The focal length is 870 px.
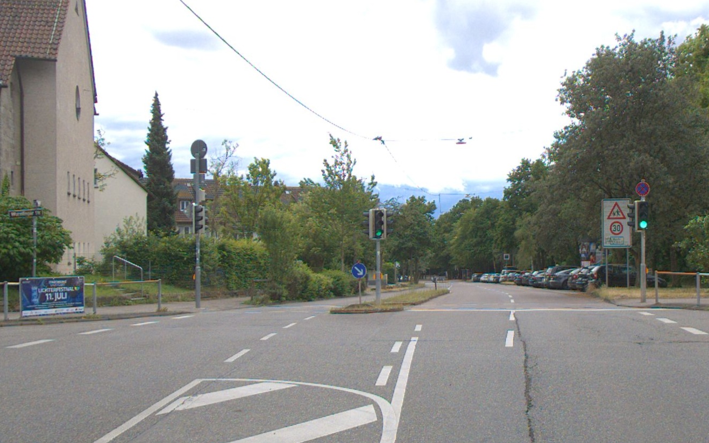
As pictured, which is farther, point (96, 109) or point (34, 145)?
point (96, 109)

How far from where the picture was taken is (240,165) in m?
67.7

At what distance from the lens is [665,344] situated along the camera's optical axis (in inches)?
510

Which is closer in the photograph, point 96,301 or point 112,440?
point 112,440

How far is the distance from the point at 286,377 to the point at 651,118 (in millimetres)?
27796

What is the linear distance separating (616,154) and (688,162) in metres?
2.87

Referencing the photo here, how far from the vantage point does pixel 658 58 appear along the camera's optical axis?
35.1 m

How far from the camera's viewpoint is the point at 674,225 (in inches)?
1417

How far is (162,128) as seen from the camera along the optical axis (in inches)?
3152

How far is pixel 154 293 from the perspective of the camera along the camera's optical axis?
3096 centimetres

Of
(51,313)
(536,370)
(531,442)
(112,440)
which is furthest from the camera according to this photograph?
(51,313)

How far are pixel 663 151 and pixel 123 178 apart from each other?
41.8 m

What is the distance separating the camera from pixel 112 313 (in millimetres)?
24982

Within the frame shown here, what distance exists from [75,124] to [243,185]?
27790mm

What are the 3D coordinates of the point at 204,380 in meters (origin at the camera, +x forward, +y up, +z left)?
(10.26, -1.77, 1.74)

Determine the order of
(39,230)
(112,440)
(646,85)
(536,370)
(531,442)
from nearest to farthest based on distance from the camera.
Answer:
1. (531,442)
2. (112,440)
3. (536,370)
4. (39,230)
5. (646,85)

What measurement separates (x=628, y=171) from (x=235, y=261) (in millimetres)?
17867

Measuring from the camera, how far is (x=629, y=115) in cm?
3461

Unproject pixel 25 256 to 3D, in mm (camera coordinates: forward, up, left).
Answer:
(24915, -944, 9124)

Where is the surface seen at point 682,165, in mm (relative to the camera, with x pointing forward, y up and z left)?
(34502, 2170, -13321)

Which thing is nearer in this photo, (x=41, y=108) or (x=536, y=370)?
(x=536, y=370)

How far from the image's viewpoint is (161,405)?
28.3 ft

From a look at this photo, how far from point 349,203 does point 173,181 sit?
3677 centimetres
